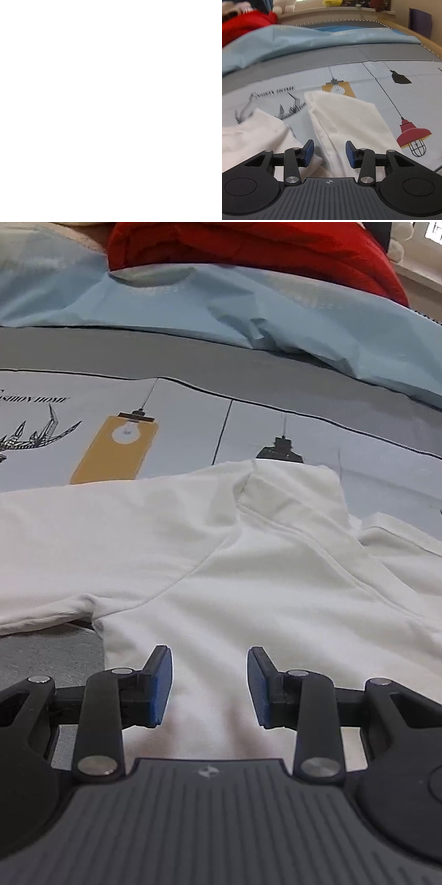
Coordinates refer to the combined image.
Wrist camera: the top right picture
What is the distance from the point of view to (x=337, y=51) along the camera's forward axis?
0.411 meters

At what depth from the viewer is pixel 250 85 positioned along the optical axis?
0.318 m

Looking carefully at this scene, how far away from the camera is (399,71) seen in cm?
30.9

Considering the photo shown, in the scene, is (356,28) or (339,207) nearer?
(339,207)

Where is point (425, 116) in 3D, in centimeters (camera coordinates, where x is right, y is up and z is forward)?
(18.3, -1.1, 20.0)

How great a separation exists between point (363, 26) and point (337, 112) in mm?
823

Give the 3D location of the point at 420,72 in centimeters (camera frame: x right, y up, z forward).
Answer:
(27.3, 11.7, 30.8)

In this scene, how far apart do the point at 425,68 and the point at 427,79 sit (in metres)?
0.074

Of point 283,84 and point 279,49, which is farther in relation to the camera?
point 279,49

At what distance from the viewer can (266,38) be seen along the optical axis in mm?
399

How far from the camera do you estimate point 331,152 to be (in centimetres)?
14.2

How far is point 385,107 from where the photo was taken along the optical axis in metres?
0.223

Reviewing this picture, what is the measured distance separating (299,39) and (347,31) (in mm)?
259

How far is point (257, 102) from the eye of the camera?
0.855 feet

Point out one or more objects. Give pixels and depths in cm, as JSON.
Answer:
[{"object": "sleeve", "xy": [348, 122], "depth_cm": 16.6}]

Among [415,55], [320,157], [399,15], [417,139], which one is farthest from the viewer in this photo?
[399,15]

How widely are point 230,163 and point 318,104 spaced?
6.66 inches

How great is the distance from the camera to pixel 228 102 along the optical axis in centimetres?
27.6
